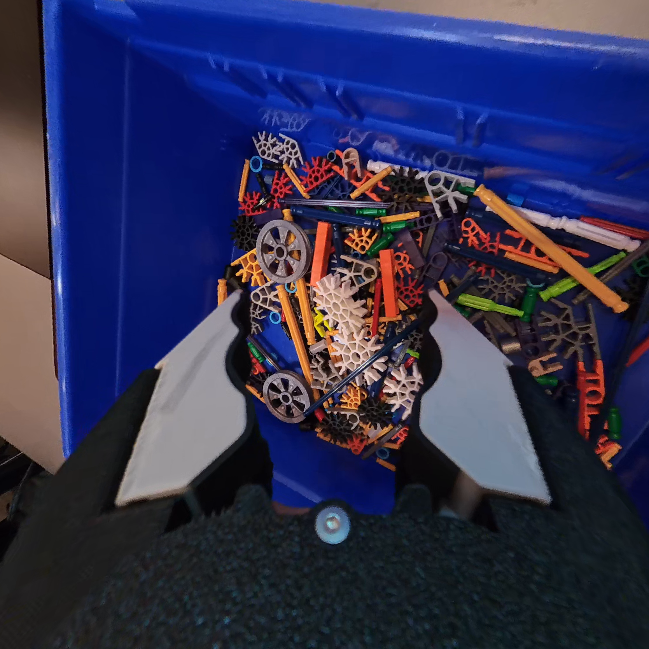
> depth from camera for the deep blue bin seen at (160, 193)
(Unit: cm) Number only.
16
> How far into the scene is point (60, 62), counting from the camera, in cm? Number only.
12
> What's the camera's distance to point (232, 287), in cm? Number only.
23
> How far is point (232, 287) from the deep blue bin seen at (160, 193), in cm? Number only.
8
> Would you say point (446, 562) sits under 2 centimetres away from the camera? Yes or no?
no
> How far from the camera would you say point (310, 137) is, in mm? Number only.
174
